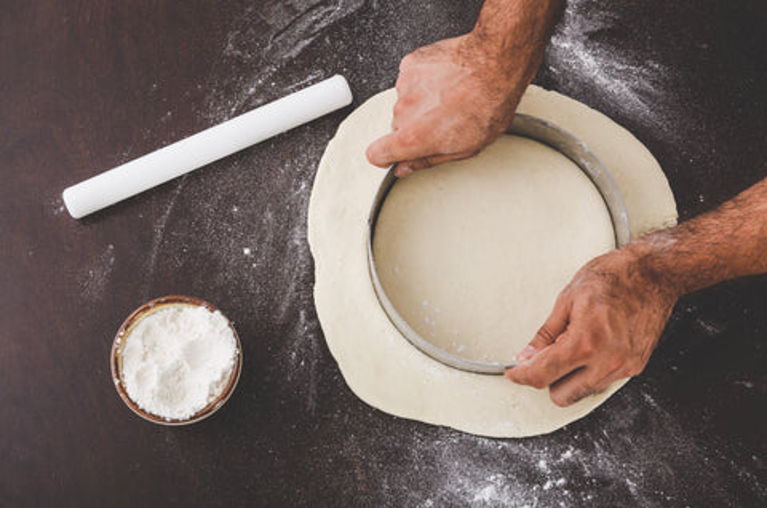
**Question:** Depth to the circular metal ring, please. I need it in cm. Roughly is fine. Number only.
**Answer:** 59

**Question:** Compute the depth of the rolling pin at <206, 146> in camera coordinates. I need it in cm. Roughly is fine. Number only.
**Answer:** 59

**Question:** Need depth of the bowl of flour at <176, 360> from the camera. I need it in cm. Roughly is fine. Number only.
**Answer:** 53

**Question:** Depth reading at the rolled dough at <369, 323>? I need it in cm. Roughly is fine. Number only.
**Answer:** 58

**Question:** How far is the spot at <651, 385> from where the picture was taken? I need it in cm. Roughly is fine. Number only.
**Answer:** 58

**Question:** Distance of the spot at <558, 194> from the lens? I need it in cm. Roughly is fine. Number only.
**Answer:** 58

